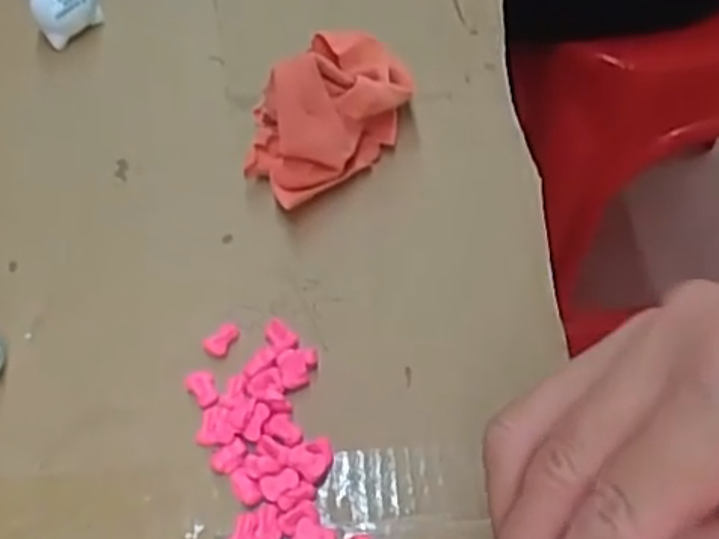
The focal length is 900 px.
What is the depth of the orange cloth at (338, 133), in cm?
31.4
